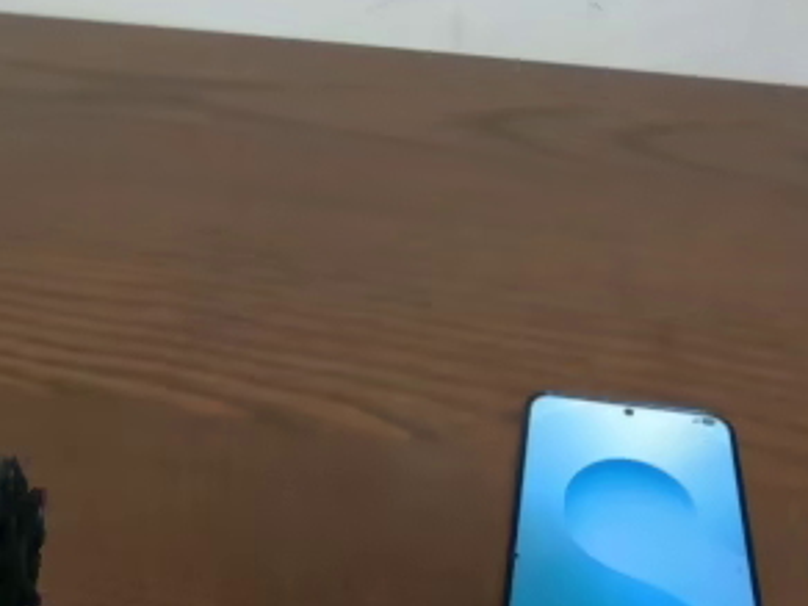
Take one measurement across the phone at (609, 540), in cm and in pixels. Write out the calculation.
True size ≈ 7.5 cm
Edge pixels: (513, 540), (751, 540)
Size in pixels = 751 - 513 = 238 px
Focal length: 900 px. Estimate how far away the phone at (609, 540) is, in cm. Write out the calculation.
Distance from the camera = focal length × true size / size in pixels = 900 × 7.5 / 238 = 28.4 cm
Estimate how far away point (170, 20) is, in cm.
63.1
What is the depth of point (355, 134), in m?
0.512
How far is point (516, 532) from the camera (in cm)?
28.2
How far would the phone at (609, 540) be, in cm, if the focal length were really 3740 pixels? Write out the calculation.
Distance from the camera = focal length × true size / size in pixels = 3740 × 7.5 / 238 = 117.9 cm
